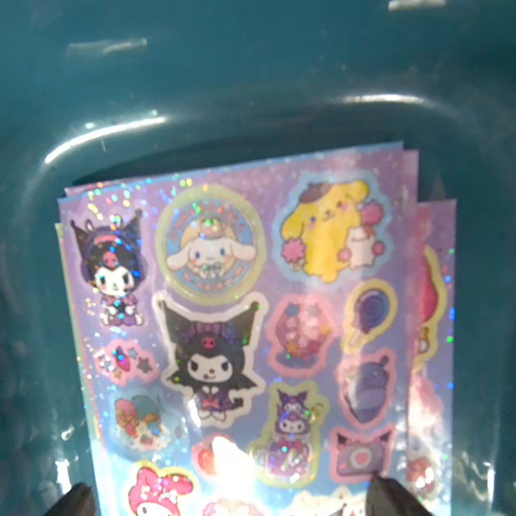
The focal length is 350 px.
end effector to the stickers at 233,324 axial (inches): 0.5
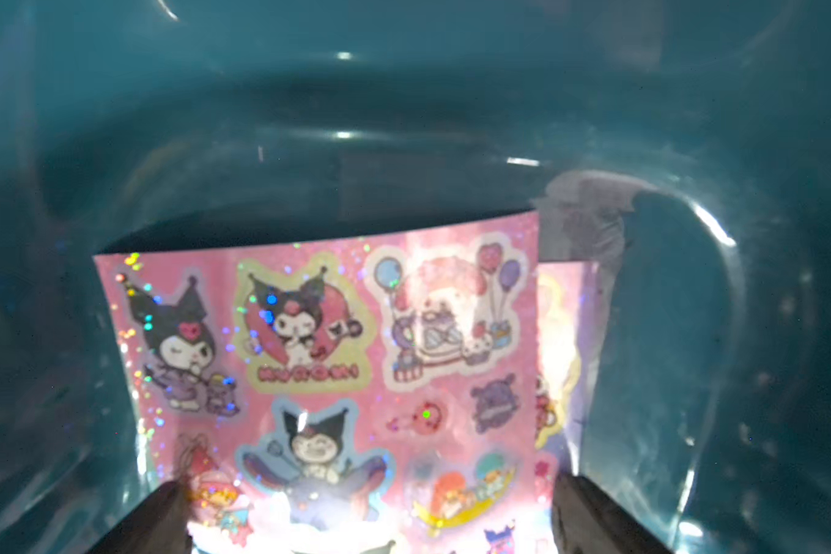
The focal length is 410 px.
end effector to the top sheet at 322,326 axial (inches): 0.2
